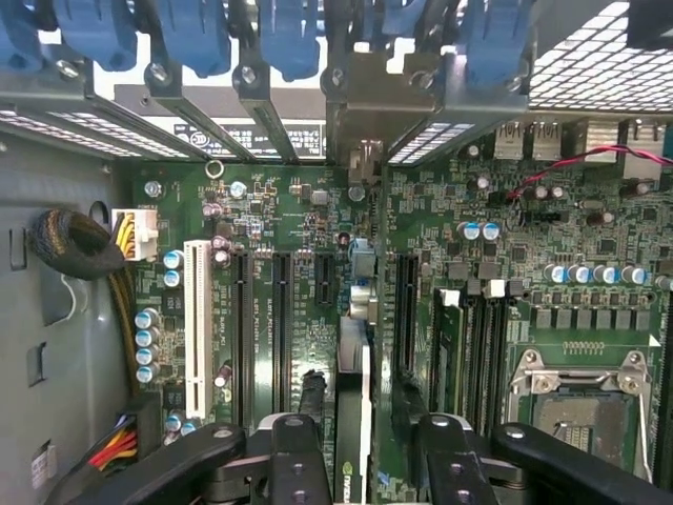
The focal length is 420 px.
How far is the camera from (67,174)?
6.42 inches

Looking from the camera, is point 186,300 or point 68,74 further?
point 186,300

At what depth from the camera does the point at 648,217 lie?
0.686 feet

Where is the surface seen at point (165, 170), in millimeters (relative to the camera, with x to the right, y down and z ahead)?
(-83, -42, 202)

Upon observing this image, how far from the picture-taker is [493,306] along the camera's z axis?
20.5 centimetres

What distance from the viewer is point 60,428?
0.16 metres

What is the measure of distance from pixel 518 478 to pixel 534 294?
0.447ft

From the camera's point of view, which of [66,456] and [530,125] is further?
[530,125]

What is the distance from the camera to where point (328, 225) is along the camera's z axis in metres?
0.21

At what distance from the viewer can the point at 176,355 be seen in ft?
0.69

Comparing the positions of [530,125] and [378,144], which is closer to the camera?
[378,144]

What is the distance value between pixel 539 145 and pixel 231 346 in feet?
0.58

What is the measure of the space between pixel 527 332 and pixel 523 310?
0.01 metres

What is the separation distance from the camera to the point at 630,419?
0.22 meters

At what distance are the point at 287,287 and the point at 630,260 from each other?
6.94 inches

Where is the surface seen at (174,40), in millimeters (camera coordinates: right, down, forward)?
(-32, -43, 80)

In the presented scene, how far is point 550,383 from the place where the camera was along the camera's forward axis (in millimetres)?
210
